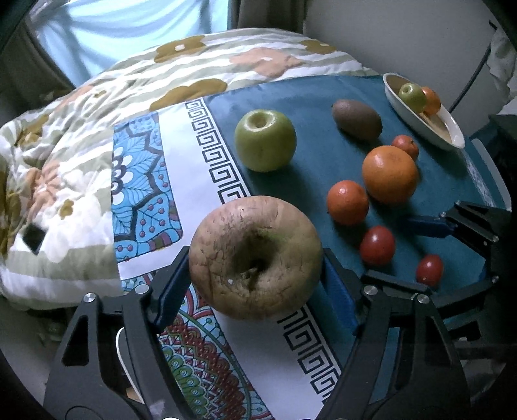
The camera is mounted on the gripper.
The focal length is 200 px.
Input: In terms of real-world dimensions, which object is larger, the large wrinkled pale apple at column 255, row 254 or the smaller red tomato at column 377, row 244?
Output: the large wrinkled pale apple
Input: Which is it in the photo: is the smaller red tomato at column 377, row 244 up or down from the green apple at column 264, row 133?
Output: down
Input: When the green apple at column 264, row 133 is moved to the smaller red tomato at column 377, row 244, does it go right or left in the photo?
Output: right
